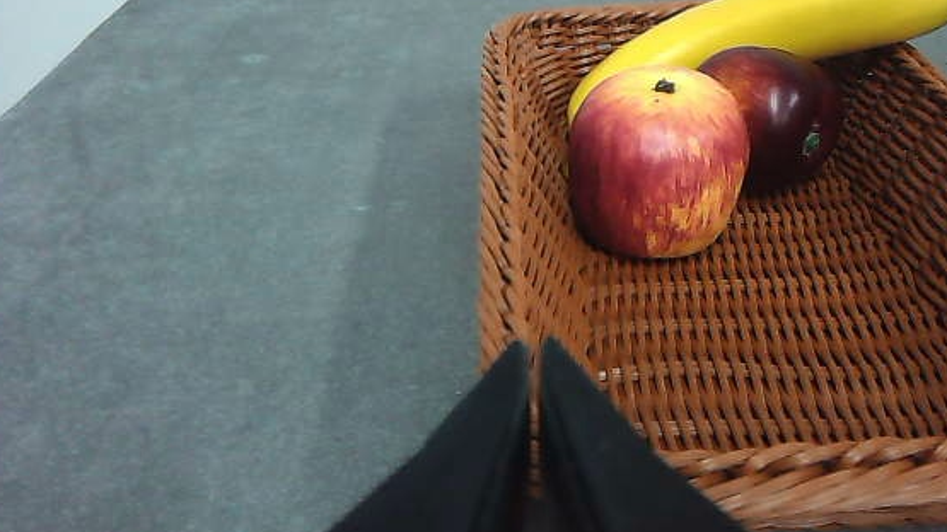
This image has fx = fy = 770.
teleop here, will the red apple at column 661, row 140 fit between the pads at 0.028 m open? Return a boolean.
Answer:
False
